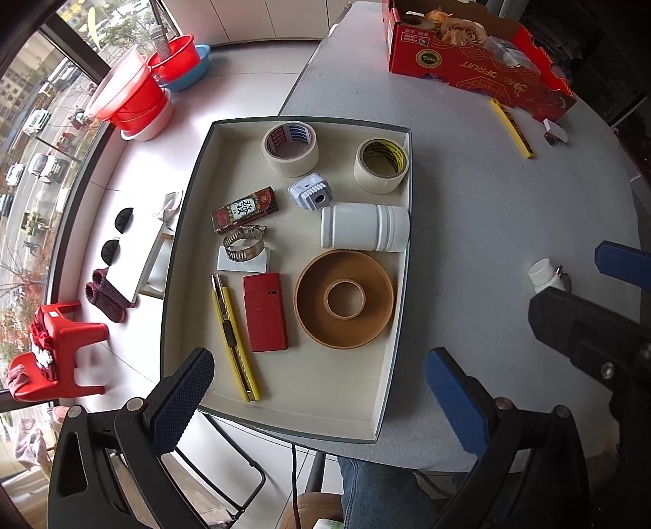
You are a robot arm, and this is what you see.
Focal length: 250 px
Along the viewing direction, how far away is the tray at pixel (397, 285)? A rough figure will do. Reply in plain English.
The depth is 21 cm.
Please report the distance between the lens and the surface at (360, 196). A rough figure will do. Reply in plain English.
Its depth is about 23 cm.
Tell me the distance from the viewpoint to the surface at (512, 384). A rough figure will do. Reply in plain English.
Roughly 20 cm.
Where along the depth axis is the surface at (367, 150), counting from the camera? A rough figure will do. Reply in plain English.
It's roughly 22 cm from the lens.
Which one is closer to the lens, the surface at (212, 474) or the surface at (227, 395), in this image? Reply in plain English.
The surface at (227, 395) is closer to the camera.
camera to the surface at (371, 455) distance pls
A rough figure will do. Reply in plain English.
It's about 20 cm away.
